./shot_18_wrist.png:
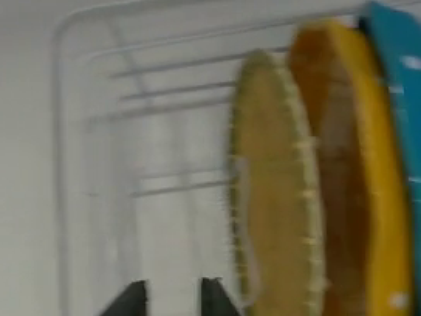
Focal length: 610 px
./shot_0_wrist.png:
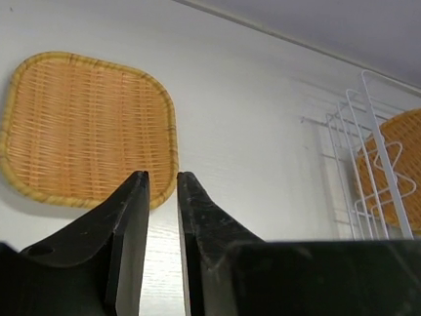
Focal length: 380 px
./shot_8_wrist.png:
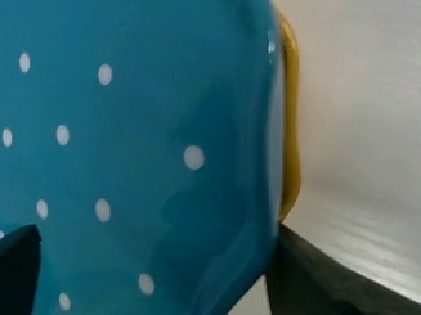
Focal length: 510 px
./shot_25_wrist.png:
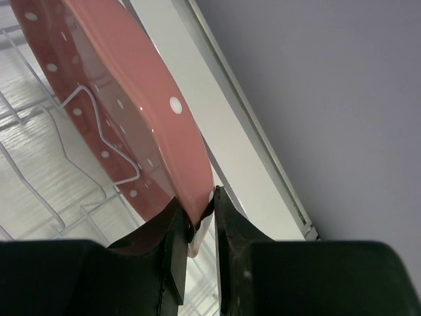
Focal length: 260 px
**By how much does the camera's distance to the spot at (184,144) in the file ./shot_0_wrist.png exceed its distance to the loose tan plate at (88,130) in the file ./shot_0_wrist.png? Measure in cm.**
8.7 centimeters.

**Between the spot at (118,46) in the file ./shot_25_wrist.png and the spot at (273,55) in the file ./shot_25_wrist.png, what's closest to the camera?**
The spot at (118,46) in the file ./shot_25_wrist.png.

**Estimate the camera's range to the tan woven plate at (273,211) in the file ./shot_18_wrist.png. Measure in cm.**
32.7 centimeters.

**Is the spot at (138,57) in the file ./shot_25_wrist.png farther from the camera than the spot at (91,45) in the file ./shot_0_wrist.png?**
No.

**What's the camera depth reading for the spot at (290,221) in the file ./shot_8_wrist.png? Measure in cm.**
19.8 centimeters.

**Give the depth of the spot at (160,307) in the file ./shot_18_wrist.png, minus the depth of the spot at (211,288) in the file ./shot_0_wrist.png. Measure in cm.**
37.2 centimeters.

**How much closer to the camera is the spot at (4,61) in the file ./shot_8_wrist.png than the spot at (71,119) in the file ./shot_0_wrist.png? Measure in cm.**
19.3 centimeters.

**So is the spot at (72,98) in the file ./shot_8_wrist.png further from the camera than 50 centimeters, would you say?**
No.

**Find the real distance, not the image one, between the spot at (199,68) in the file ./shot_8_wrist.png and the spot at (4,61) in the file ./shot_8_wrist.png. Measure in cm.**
9.6 centimeters.

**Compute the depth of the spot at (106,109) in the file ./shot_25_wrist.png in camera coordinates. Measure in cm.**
18.8 centimeters.

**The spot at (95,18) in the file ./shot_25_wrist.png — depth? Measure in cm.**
9.4 centimeters.

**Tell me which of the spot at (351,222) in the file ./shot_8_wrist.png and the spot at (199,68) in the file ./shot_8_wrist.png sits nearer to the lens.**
The spot at (199,68) in the file ./shot_8_wrist.png.

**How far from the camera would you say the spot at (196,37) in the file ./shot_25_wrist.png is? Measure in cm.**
35.7 centimeters.

